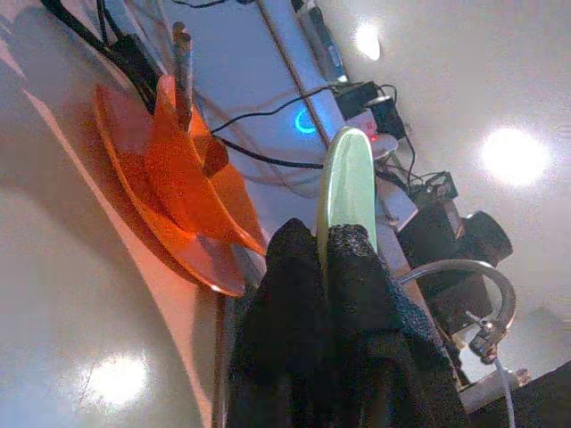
[INFO] more distant of the surface at <112, 297> / the surface at <50, 254>: The surface at <112, 297>
[INFO] more distant of the surface at <305, 89> / the surface at <136, 382>: The surface at <305, 89>
[INFO] more distant of the surface at <246, 219> / the surface at <17, 59>: The surface at <246, 219>
[INFO] the surface at <463, 387> camera distance: 28 inches
[INFO] Distance (the surface at <112, 297>, the surface at <17, 59>): 6 inches
[INFO] point-to-point distance the surface at <136, 382>–the surface at <50, 254>: 3 inches
